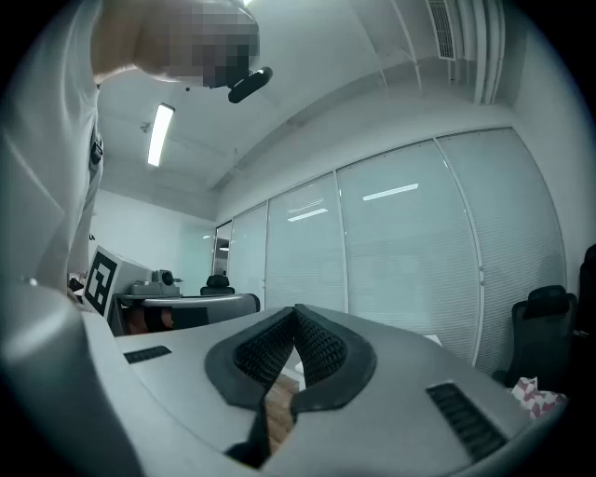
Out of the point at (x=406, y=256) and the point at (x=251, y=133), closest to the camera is the point at (x=406, y=256).
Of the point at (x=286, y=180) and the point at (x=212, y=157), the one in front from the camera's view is the point at (x=286, y=180).
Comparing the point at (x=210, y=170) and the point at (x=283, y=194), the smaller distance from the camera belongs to the point at (x=283, y=194).
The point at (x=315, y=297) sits 4.3 feet from the camera.
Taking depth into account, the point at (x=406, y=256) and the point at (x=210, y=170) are 11.6 feet apart.
